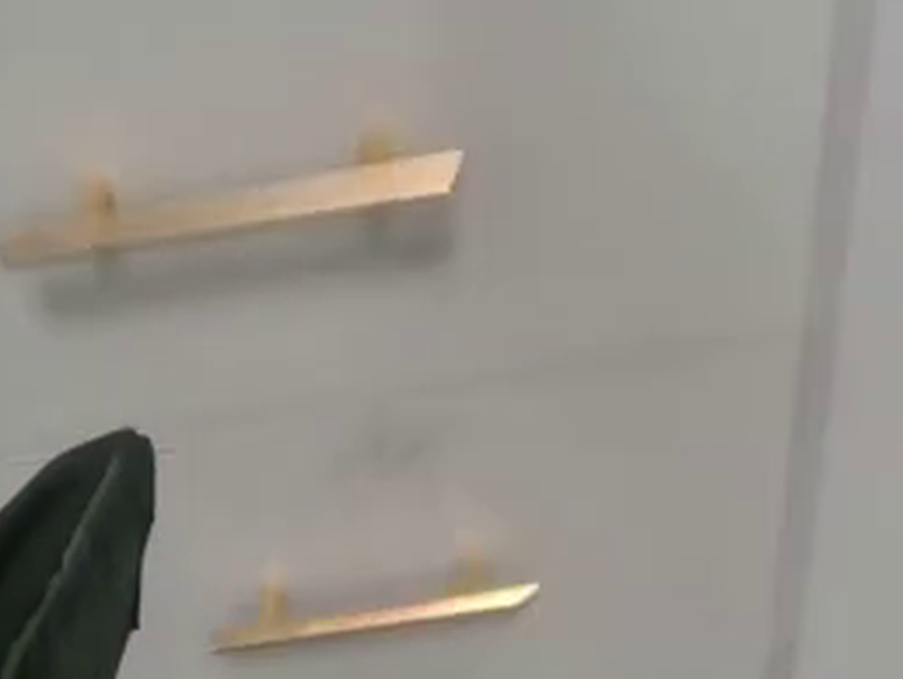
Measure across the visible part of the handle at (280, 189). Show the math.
True size ~ 15.4 cm
Opposite edges: (2, 238), (460, 158)
Size in the image = sqrt((460 - 2)**2 + (238 - 158)**2) = 465 px
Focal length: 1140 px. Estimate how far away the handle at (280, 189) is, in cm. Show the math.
Depth = focal length * true size / size in the image = 1140 * 15.4 / 465 = 37.8 cm
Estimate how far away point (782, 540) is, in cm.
54.3
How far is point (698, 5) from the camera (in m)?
0.345
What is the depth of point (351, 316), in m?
0.421
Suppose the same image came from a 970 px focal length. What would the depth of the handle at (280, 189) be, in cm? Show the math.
Depth = focal length * true size / size in the image = 970 * 15.4 / 465 = 32.1 cm
